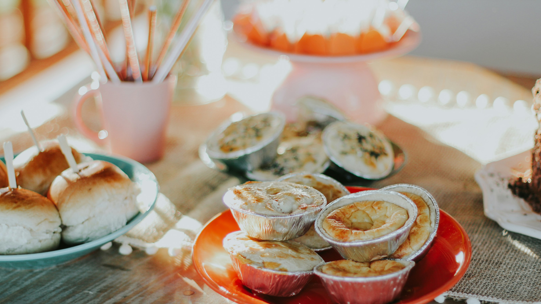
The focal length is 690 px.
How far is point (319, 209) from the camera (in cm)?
53.0
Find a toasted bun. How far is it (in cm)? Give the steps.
Location: (93, 200)
Edge pixels: (61, 216), (132, 183)
Size in pixels = √((132 − 61)² + (216 − 183)²) = 78 px
Actual size ≈ 6.6 cm
Depth = focal length × actual size / size in pixels = 690 × 6.6 / 78 = 58.4 cm
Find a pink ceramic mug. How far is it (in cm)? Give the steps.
Location: (130, 118)
Edge pixels: (73, 111), (167, 121)
Size in pixels = √((167 − 73)² + (121 − 111)²) = 95 px
Actual size ≈ 10.3 cm
Depth = focal length × actual size / size in pixels = 690 × 10.3 / 95 = 74.8 cm
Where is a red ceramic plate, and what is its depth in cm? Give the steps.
Location: (314, 292)
Edge pixels: (202, 275), (467, 268)
Size in pixels = √((467 − 202)² + (275 − 268)²) = 265 px
Actual size ≈ 20.2 cm
Depth = focal length × actual size / size in pixels = 690 × 20.2 / 265 = 52.6 cm
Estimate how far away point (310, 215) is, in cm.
52.5
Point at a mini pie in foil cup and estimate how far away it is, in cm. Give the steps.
Location: (272, 222)
Edge pixels: (235, 219), (312, 224)
Size in pixels = √((312 − 235)² + (224 − 219)²) = 77 px
Actual size ≈ 5.9 cm
Depth = focal length × actual size / size in pixels = 690 × 5.9 / 77 = 52.9 cm
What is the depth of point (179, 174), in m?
0.765
